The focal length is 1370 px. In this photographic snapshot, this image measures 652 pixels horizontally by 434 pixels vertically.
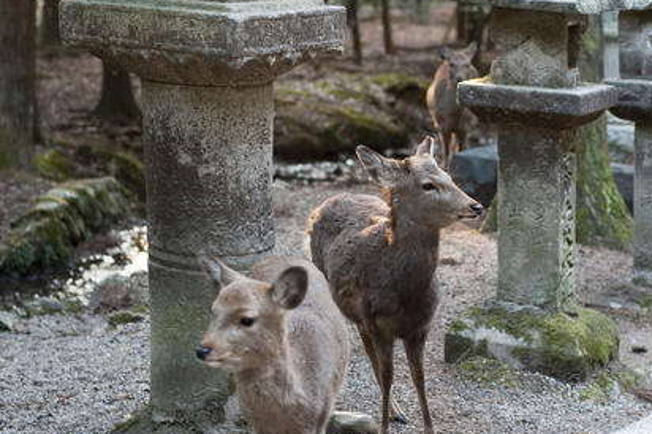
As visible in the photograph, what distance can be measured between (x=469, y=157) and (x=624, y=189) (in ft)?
4.65

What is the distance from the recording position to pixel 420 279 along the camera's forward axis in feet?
21.5

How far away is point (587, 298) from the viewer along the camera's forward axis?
9148mm

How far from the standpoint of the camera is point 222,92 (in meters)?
5.69

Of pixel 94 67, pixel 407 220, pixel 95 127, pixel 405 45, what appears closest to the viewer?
pixel 407 220

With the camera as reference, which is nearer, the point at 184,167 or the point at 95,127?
the point at 184,167

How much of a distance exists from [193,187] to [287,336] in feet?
3.11

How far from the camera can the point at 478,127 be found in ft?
59.4

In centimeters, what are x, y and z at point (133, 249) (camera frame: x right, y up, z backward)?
(-169, -29, -1226)

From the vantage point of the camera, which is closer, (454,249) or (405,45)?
(454,249)

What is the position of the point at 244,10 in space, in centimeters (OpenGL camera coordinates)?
(-32, 82, -547)

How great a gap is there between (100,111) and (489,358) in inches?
387

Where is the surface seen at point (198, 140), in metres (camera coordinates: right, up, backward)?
(-0.53, 0.32, -5.73)

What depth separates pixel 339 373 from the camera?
5.51 metres

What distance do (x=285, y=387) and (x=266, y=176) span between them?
1.21 metres

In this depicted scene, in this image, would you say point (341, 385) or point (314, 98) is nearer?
point (341, 385)

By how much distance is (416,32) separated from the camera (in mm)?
27449

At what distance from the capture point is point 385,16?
22936 mm

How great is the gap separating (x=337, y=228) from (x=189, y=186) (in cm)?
146

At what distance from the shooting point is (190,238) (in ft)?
19.0

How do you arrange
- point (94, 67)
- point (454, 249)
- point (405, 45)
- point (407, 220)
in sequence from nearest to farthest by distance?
point (407, 220) → point (454, 249) → point (94, 67) → point (405, 45)

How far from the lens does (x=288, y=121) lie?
53.7ft

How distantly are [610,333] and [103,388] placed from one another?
2.86 m
